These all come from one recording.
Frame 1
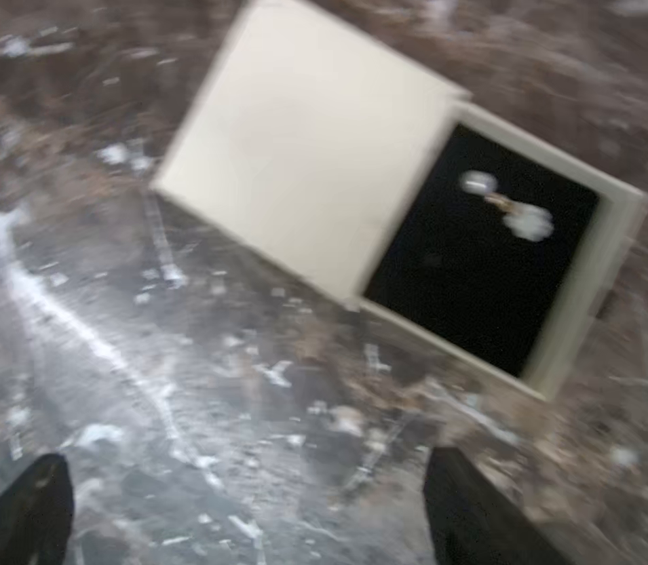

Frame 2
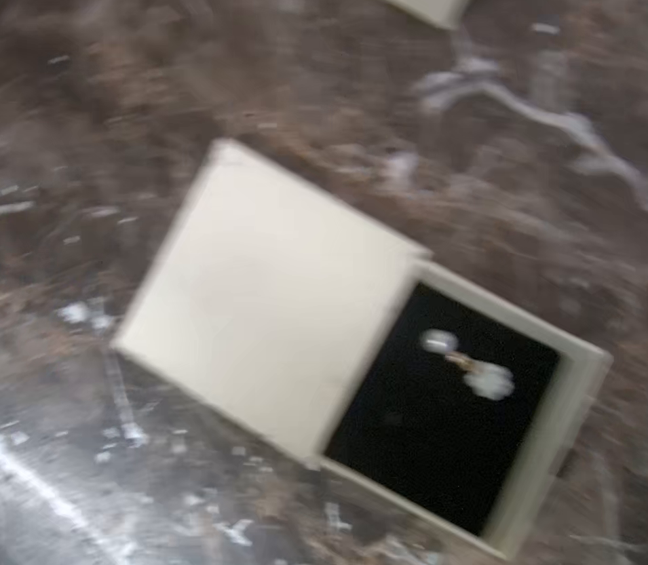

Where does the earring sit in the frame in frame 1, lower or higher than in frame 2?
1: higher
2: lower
1
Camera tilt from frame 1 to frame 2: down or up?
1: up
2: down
1
